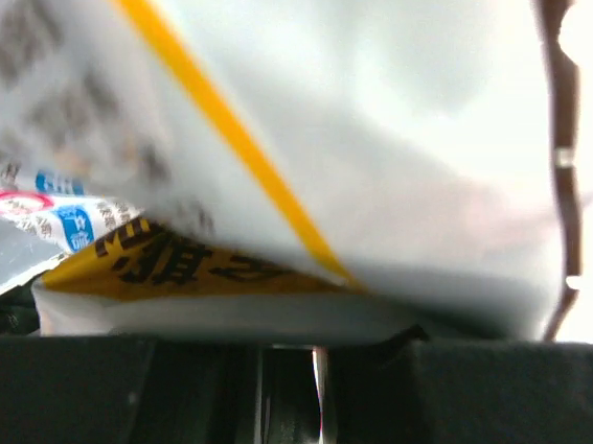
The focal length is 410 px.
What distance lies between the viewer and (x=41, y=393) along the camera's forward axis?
0.03 m

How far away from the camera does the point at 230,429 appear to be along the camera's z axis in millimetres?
63

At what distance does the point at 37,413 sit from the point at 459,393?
0.104 feet

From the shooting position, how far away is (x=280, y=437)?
0.10m

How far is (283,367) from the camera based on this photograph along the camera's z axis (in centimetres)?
9.7

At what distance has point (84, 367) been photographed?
0.106ft

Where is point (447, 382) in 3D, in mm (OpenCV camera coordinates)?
(12, 13, 32)

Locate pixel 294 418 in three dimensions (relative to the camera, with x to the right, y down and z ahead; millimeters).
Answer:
(0, 47, 98)

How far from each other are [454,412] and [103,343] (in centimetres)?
2.8

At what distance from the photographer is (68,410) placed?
30 millimetres

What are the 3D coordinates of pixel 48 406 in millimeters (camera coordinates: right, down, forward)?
(-19, 14, 31)

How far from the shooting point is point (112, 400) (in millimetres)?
31

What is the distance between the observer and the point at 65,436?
2.9 cm

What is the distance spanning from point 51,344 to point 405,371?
0.03m

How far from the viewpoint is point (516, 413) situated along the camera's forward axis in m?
0.03

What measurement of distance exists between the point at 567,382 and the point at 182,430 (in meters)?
0.03

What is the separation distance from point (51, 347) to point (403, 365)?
30 mm
